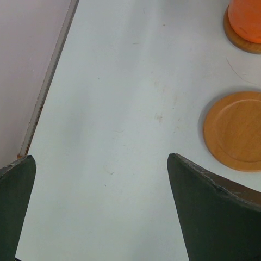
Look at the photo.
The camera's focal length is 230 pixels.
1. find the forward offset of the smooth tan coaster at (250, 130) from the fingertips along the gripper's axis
0.083 metres
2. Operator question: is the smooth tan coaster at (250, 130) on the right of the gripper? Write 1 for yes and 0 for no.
1
